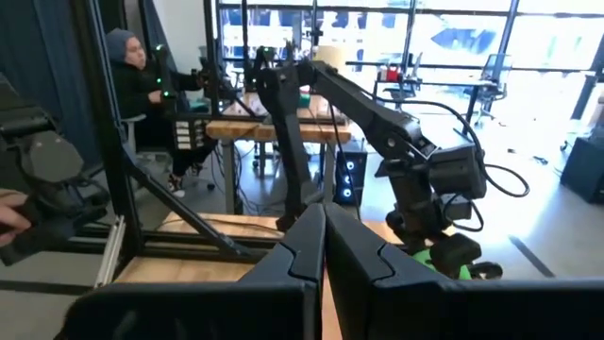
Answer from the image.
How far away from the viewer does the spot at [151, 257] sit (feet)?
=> 2.2 feet
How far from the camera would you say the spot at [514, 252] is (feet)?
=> 6.7 feet
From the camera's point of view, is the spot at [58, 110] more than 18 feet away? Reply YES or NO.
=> NO
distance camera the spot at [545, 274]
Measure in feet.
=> 6.1 feet
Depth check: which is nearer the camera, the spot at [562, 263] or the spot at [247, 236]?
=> the spot at [247, 236]
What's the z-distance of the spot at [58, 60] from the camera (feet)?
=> 8.2 feet
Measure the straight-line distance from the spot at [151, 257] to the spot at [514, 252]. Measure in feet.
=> 7.4 feet
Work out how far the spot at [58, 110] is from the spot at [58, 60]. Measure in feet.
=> 1.3 feet
